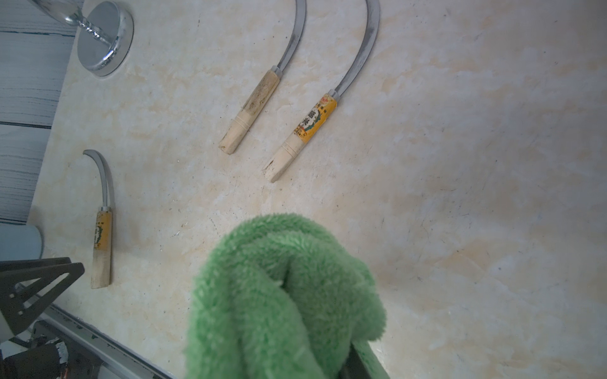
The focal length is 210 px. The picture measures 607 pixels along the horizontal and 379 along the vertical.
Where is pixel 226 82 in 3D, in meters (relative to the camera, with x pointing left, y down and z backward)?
(0.118, -0.179, -0.344)

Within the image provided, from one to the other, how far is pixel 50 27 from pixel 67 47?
3.7cm

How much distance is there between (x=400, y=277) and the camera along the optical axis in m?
0.23

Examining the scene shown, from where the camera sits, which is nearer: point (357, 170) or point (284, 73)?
point (357, 170)

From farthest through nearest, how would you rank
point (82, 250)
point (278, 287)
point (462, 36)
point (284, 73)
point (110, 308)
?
point (82, 250), point (110, 308), point (284, 73), point (462, 36), point (278, 287)

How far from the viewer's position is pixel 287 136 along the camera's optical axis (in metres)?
0.30

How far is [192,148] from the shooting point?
352 mm

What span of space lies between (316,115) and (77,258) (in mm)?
524

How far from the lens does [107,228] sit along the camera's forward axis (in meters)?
0.38

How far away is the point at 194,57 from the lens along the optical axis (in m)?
0.37

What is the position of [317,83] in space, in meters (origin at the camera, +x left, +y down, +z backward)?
(-0.025, -0.150, -0.291)

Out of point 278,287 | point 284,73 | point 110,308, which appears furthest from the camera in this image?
point 110,308

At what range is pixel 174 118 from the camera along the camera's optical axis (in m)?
0.37

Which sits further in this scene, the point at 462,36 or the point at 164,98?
the point at 164,98

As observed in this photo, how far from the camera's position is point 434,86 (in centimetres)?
24.2

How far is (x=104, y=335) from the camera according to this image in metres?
0.38

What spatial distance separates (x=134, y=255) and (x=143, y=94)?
0.924 ft

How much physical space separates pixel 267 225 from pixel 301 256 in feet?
0.05

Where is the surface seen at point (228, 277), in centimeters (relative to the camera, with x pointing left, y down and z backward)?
(2.1, 2.1, -6.3)

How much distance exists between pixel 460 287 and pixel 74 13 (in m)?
0.74

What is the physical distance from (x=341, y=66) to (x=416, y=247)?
0.23 m

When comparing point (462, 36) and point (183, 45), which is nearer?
point (462, 36)

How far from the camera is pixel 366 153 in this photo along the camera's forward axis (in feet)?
0.85
